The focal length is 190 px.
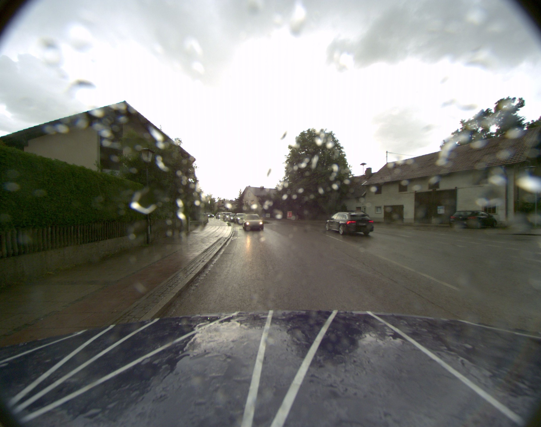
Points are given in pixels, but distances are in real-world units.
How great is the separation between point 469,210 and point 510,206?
97.8 inches

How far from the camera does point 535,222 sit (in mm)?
13381

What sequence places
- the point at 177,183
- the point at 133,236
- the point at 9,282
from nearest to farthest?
1. the point at 9,282
2. the point at 133,236
3. the point at 177,183

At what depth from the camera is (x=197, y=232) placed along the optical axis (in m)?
15.5

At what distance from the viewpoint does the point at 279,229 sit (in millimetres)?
18445

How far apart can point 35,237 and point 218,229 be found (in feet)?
49.0

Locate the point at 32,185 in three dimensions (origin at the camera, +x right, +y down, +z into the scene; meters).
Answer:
(-5.11, -0.64, 4.06)

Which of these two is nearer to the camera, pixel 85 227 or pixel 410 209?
pixel 85 227

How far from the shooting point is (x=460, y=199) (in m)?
18.6

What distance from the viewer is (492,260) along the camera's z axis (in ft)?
19.9

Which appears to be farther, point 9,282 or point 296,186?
point 296,186

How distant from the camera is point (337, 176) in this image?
26133mm

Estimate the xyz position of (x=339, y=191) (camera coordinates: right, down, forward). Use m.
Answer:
(10.34, -3.57, 28.71)

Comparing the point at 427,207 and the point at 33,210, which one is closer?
the point at 33,210

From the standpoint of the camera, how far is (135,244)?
7.61 metres

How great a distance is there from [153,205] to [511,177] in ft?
87.4

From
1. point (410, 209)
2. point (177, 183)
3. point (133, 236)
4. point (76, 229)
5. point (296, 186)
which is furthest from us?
point (296, 186)

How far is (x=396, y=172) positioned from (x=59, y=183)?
30577 mm

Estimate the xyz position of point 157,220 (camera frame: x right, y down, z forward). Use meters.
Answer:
(-5.59, 0.22, 9.34)

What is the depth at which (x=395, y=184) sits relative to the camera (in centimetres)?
2399

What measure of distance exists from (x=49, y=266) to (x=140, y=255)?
2462 millimetres

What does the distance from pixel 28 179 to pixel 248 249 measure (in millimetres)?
6682

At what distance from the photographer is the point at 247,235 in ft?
45.3
